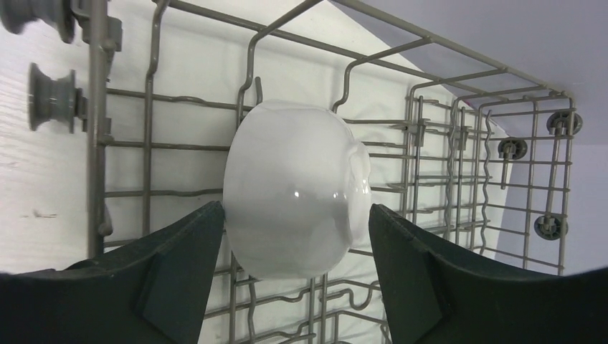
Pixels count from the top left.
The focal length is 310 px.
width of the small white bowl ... 0.071 meters.
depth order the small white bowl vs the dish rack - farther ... The dish rack.
